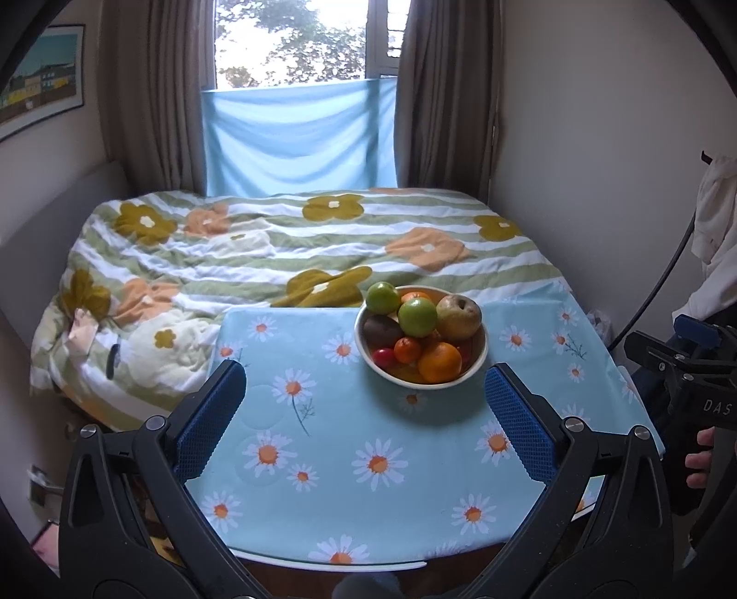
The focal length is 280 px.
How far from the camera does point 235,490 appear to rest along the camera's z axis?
23.6 cm

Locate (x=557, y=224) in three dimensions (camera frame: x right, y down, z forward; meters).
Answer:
(0.803, -0.242, 0.986)

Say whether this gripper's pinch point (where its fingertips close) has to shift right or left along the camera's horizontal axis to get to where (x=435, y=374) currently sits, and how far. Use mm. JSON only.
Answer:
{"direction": "right", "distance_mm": 86}

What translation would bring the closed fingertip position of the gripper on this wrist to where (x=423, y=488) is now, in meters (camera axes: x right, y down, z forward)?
(0.064, 0.197, 0.121)

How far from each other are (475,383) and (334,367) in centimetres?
20.3

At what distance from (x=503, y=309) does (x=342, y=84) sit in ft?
4.62

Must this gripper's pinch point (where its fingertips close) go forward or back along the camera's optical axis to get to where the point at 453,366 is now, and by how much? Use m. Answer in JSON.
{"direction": "forward", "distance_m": 0.206}

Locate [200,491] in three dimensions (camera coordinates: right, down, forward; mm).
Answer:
(-198, 250, 222)

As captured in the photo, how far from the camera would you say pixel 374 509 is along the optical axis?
23.3cm

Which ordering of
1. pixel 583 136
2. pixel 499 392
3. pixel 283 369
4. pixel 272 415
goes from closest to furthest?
pixel 499 392 → pixel 272 415 → pixel 283 369 → pixel 583 136

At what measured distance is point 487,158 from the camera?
4.481 feet

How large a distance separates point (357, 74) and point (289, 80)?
0.38 meters

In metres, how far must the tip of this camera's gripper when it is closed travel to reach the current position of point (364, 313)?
0.30

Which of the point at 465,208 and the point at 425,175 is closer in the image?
the point at 465,208

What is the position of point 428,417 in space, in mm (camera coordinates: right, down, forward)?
(79, 173, 327)

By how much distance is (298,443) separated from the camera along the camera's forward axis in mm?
295

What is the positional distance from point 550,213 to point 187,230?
158.2cm

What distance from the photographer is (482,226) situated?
3.613 feet

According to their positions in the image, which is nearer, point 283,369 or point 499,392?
point 499,392

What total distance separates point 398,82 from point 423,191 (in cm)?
59.3

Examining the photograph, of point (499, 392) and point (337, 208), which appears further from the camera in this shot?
point (337, 208)

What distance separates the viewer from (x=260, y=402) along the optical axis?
0.34m

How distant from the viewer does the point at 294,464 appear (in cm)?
27.3

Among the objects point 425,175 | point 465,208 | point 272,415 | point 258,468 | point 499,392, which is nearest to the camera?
point 499,392

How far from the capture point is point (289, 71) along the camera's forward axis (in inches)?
46.51

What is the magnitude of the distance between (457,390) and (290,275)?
2.068 ft

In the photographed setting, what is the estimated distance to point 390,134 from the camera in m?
1.43
